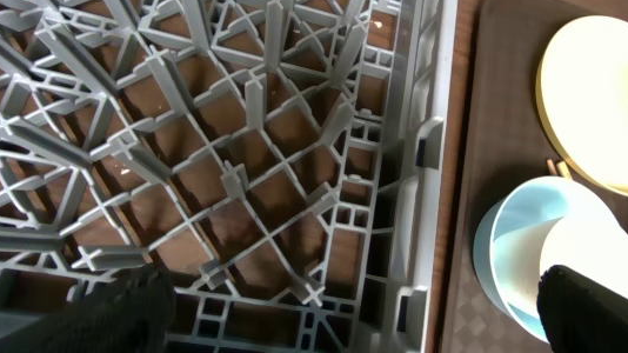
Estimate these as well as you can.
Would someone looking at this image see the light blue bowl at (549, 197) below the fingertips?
no
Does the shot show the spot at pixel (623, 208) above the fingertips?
yes
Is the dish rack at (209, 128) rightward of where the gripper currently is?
no
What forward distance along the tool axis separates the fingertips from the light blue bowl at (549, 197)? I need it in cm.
~18.6 centimetres
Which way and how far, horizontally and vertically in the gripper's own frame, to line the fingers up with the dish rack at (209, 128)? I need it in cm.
left: 10.7 centimetres, down: 4.0 centimetres
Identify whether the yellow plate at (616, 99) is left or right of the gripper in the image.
right
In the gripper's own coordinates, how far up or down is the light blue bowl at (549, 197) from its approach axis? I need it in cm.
down: 9.5 centimetres
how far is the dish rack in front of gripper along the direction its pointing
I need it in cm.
~19.5 centimetres
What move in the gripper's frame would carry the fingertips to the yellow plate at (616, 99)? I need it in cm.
right: 26.8 centimetres, down: 5.0 centimetres, forward: 29.7 centimetres
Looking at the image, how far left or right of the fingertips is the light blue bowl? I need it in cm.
right: 15.8 centimetres
